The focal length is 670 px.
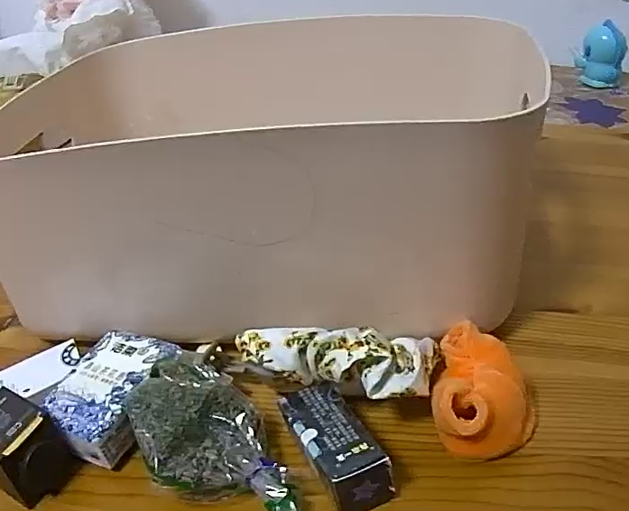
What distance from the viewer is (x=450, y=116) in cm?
42.8

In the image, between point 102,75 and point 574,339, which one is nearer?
point 574,339

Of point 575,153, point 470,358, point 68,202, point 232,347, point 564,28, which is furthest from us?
point 564,28

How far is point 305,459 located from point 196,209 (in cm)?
11.1

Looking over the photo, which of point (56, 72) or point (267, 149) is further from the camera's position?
point (56, 72)

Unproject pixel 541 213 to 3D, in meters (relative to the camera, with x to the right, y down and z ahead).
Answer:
(0.143, -0.030, 0.415)

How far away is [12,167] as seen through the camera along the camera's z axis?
11.00 inches

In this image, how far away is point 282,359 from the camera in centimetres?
26.1

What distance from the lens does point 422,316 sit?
293mm

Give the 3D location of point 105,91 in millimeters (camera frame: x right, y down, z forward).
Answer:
(-152, -119, 455)

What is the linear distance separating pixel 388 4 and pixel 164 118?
0.355 m

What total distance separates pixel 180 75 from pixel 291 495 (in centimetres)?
31.9

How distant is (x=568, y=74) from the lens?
2.204 ft

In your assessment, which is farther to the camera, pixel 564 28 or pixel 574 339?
pixel 564 28

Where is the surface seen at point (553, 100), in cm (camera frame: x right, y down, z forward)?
(21.6, -15.3, 59.8)

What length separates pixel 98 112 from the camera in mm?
454

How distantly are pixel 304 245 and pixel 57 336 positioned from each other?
162mm

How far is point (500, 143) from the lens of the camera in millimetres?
245

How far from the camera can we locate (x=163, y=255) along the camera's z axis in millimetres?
295

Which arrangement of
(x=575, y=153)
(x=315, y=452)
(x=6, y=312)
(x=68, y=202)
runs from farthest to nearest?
1. (x=575, y=153)
2. (x=6, y=312)
3. (x=68, y=202)
4. (x=315, y=452)

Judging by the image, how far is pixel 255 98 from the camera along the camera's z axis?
456mm

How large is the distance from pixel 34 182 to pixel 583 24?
1.994 feet
